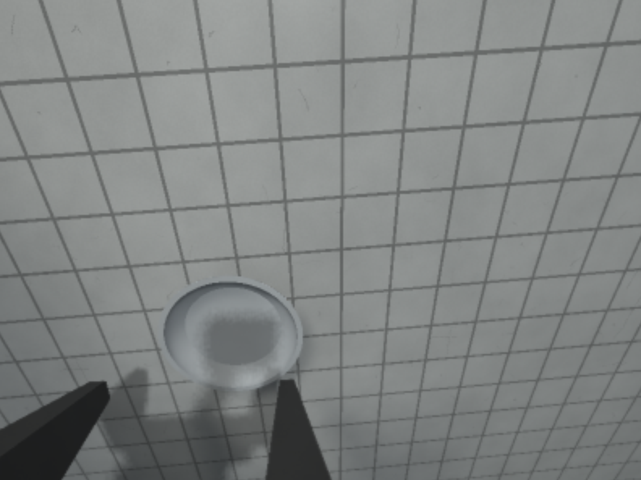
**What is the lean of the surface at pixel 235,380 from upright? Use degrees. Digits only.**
41

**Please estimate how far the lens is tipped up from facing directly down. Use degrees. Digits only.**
22

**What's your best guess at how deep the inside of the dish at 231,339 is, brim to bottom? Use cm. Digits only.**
0.9

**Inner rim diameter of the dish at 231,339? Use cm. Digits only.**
7.1

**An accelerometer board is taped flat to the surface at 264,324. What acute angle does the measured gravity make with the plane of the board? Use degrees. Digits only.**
90

